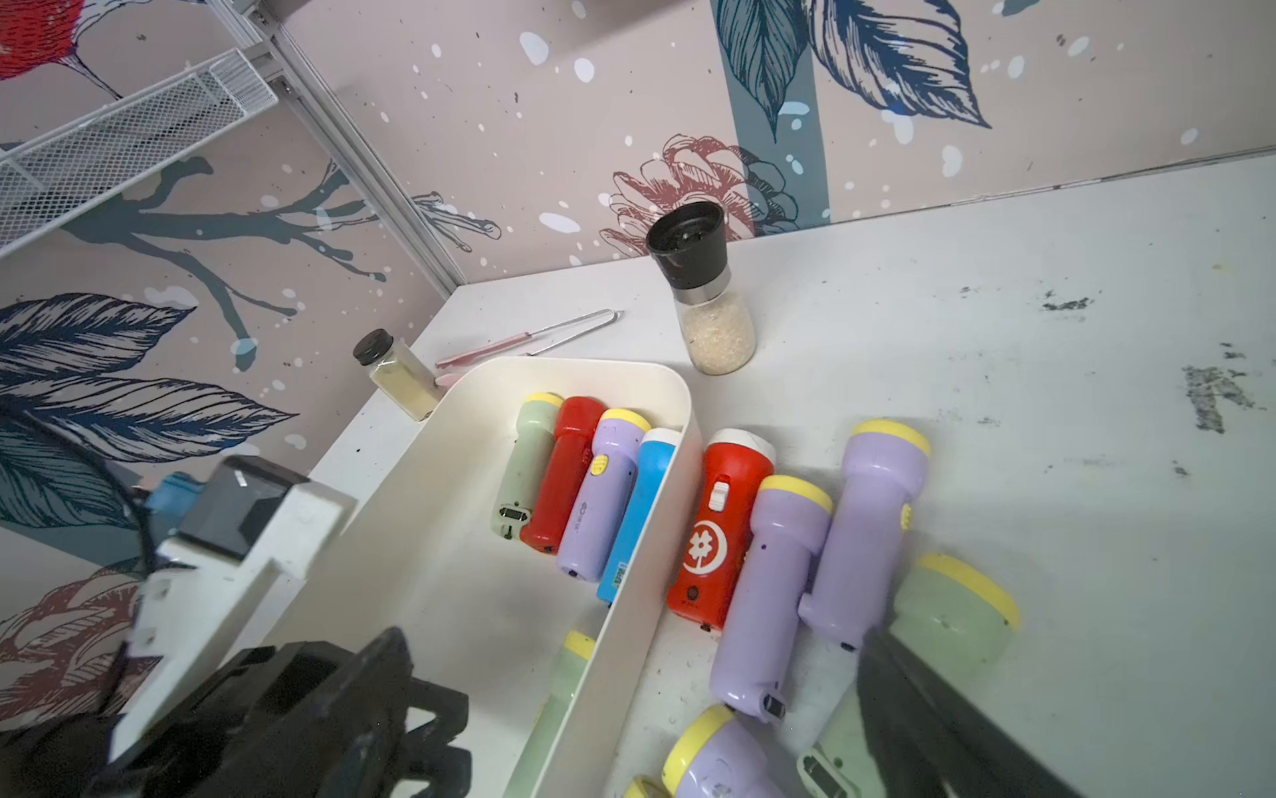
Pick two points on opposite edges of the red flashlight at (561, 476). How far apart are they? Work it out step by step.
Physical size ~ 12.2 cm
Endpoints: (538, 550), (587, 398)
Size in the image = sqrt((587 - 538)**2 + (550 - 398)**2) = 160 px
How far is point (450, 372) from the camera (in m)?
0.586
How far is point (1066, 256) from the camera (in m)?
0.347
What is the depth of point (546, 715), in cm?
24.7
